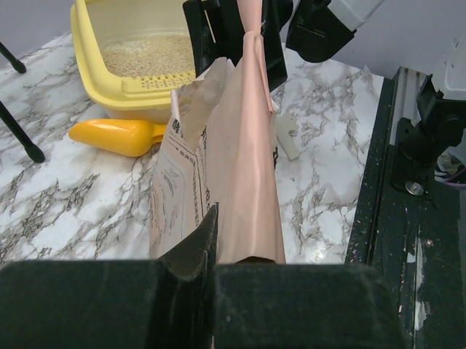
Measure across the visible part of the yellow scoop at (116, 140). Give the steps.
Actual size ~ 4.7 cm
Endpoints: (116, 152), (117, 120)
Size in the image = sqrt((117 - 116)**2 + (152 - 120)**2) = 32 px
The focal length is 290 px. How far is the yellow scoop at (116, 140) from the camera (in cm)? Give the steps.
Depth = focal length * actual size / size in the image = 290 * 4.7 / 32 = 42.6 cm
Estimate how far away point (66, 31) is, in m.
0.646
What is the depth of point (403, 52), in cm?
68.7
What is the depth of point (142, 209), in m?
0.402
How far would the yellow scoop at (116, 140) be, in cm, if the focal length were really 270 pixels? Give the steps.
Depth = focal length * actual size / size in the image = 270 * 4.7 / 32 = 39.7 cm
